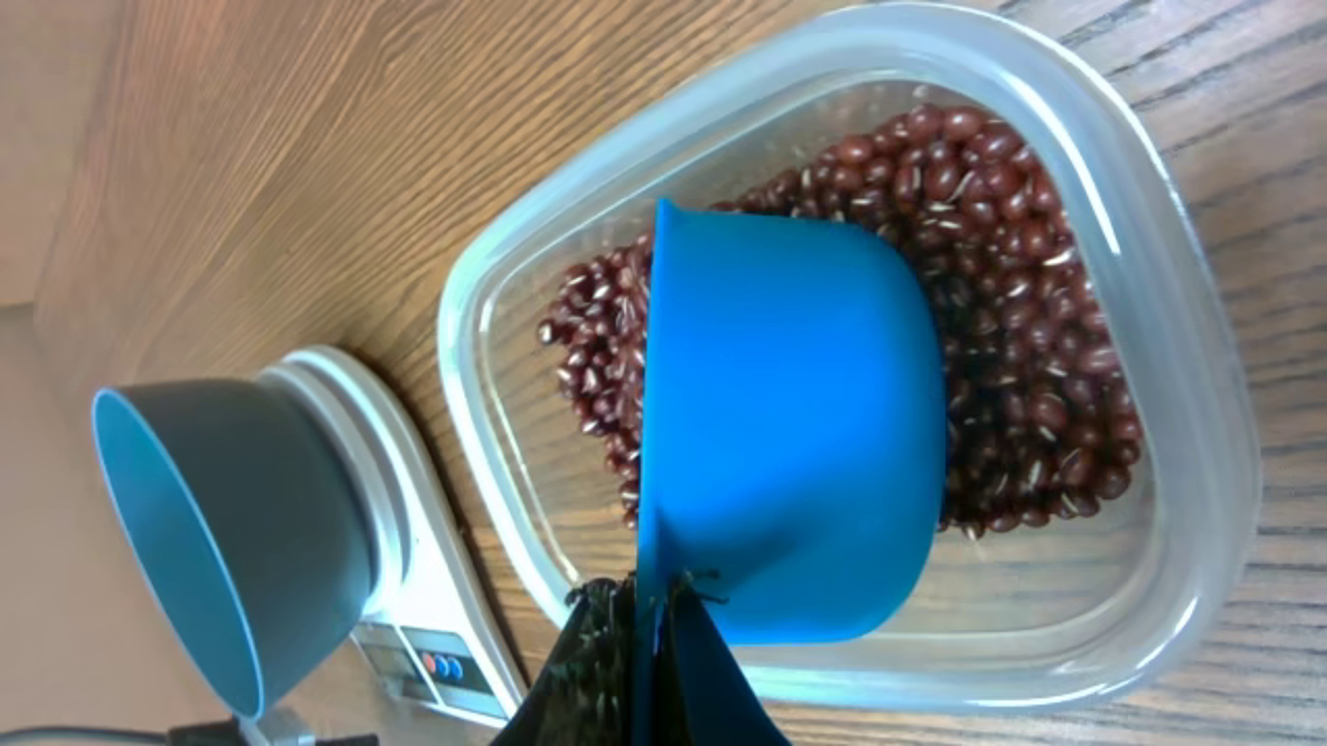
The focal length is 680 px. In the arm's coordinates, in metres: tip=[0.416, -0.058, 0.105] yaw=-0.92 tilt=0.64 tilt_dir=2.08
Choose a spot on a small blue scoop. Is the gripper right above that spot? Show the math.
Small blue scoop: at (795, 380)
Where the gripper would land: (908, 388)
Gap right in the image ≈ 0.005 m, after correcting for the viewing angle (in raw pixels, the point is left of the landing spot)
Gap up in the image ≈ 0.028 m
Image right, in the arm's axes = (cos(yaw), sin(yaw)) = (cos(-0.92), sin(-0.92)) = (0.606, -0.796)
Image up, in the arm's axes = (-sin(yaw), cos(yaw)) = (0.796, 0.606)
Move = gap right × image right + gap up × image up = 0.005 × (0.606, -0.796) + 0.028 × (0.796, 0.606) = (0.025, 0.013) m
Target = tip + move = (0.416, -0.058) + (0.025, 0.013) = (0.441, -0.045) m
Distance to move = √(0.025² + 0.013²) = 0.028 m
Lined up (within 0.02 m)? 0.028 ≥ 0.02, so no
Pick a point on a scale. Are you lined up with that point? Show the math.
Scale: at (426, 635)
Where the gripper would land: (908, 388)
Gap right in the image ≈ -0.225 m
Gap up in the image ≈ -0.191 m
Image right, in the arm's axes = (cos(yaw), sin(yaw)) = (cos(-0.92), sin(-0.92)) = (0.606, -0.796)
Image up, in the arm's axes = (-sin(yaw), cos(yaw)) = (0.796, 0.606)
Move = gap right × image right + gap up × image up = -0.225 × (0.606, -0.796) + (-0.191) × (0.796, 0.606) = (-0.288, 0.063) m
Target = tip + move = (0.416, -0.058) + (-0.288, 0.063) = (0.128, 0.005) m
Distance to move = √((-0.288)² + 0.063²) = 0.295 m
Lined up (within 0.02 m)? 0.295 ≥ 0.02, so no
